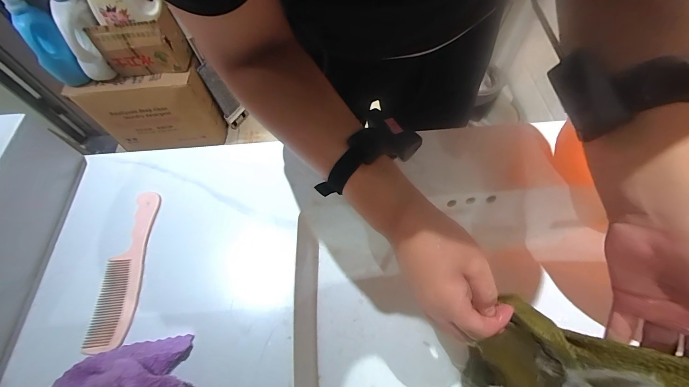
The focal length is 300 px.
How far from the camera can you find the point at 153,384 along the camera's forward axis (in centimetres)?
30.9

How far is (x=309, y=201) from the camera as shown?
44.8 cm

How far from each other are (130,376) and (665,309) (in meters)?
0.496

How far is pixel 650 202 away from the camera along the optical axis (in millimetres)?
226

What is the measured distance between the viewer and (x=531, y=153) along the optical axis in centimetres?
48.2

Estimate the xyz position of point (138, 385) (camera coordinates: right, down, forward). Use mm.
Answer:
(-208, 194, 305)

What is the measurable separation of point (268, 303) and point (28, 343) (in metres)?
0.292

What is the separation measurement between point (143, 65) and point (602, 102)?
4.730 ft

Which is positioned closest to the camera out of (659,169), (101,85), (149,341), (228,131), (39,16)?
(659,169)

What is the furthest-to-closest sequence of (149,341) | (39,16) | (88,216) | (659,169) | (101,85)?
(101,85), (39,16), (88,216), (149,341), (659,169)

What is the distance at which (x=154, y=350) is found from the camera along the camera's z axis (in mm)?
351

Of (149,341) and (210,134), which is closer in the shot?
(149,341)

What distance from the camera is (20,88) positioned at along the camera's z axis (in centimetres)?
141.7

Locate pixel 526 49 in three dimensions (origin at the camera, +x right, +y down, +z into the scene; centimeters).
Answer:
(74.2, -58.9, 123.5)

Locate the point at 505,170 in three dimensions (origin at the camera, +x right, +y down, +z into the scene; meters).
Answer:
(0.251, -0.036, 0.473)

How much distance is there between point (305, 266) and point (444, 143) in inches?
11.31

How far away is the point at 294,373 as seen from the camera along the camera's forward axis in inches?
13.58

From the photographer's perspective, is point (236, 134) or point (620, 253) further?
point (236, 134)

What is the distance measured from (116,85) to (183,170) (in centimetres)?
105.6

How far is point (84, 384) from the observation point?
33.8 cm

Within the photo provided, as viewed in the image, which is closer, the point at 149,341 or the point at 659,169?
the point at 659,169

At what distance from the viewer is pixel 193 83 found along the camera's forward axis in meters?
1.206

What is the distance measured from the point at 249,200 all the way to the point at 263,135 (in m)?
1.070
